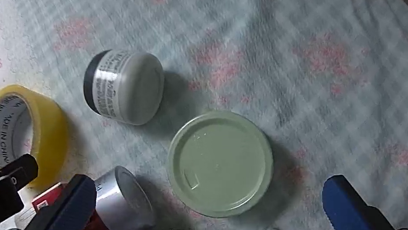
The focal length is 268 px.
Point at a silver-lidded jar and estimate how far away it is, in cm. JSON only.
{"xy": [123, 207], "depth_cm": 16.3}
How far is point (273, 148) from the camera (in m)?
0.198
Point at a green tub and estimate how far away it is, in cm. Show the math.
Pixel: (221, 168)
Opposite edges: (220, 110), (220, 218)
Size in pixels = 218 - 110 = 108 px
True size ≈ 7.1 cm
Depth = focal length · true size / size in pixels = 268 · 7.1 / 108 = 17.6 cm
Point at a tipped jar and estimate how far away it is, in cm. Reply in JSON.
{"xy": [125, 87], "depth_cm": 17.7}
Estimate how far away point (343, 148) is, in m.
0.190
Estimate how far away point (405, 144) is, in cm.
18.1
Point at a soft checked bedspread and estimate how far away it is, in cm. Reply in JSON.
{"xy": [295, 21], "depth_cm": 22.0}
